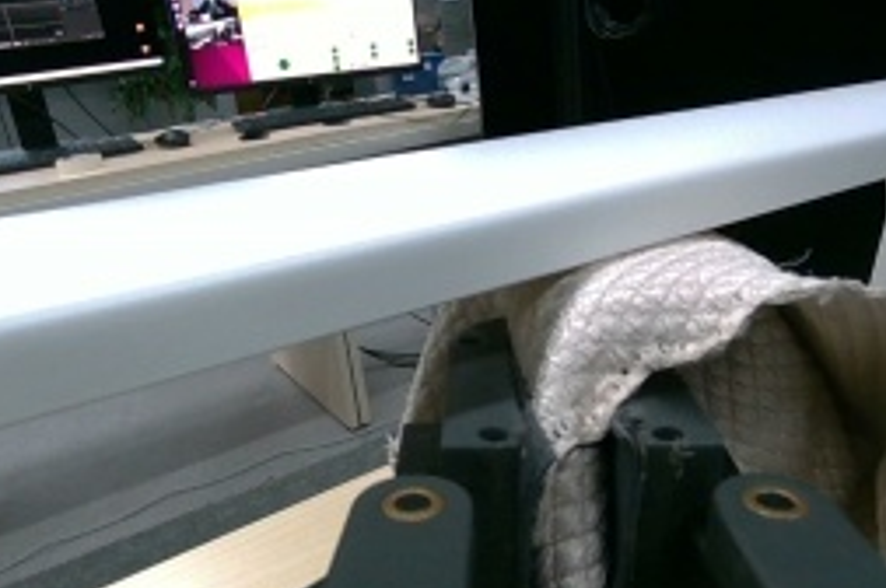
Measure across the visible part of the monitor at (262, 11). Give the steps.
Real size ≈ 58.9 cm
Opposite edges: (172, 16), (410, 5)
Size in the image = √((410 − 172)² + (16 − 5)²) = 238 px
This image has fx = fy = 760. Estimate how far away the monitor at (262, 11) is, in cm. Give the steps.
Distance = focal length × real size / size in the image = 760 × 58.9 / 238 = 188.1 cm
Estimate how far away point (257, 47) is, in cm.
189.6
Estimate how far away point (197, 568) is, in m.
0.512
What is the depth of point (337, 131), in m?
1.741
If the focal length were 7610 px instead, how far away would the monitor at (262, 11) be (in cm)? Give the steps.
Distance = focal length × real size / size in the image = 7610 × 58.9 / 238 = 1883.3 cm
